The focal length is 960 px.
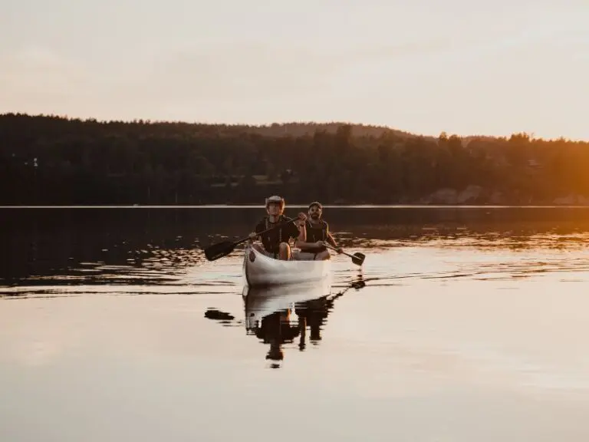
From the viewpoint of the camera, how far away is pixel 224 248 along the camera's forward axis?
31469 mm

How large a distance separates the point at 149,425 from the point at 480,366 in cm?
644

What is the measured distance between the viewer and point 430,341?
62.5ft

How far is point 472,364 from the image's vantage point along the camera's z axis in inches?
655

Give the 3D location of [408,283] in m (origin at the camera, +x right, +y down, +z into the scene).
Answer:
(3.79, 2.08, 31.98)

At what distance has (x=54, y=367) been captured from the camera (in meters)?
16.2

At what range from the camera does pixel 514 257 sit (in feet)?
143

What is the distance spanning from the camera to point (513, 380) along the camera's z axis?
15180 millimetres

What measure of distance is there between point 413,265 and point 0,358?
24.5 meters

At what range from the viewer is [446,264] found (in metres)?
39.8

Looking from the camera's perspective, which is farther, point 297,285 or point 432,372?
point 297,285

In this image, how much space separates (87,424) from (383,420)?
3.89 m

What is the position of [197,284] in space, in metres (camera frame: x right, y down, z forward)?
(-3.13, 2.04, 30.97)

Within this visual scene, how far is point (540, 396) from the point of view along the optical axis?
1409 centimetres

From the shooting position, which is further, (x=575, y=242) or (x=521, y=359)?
(x=575, y=242)

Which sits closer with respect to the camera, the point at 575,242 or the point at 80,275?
the point at 80,275

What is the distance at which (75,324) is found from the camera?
21078mm

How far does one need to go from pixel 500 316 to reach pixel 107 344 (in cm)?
961

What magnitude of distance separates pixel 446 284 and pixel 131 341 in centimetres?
1511

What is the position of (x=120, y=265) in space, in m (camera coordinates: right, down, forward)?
(-6.95, 1.76, 38.25)

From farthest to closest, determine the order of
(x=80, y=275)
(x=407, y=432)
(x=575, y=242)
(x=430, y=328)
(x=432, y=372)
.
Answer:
(x=575, y=242)
(x=80, y=275)
(x=430, y=328)
(x=432, y=372)
(x=407, y=432)

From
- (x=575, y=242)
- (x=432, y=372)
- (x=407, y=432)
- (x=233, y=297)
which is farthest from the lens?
(x=575, y=242)

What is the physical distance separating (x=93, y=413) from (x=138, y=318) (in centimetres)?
915
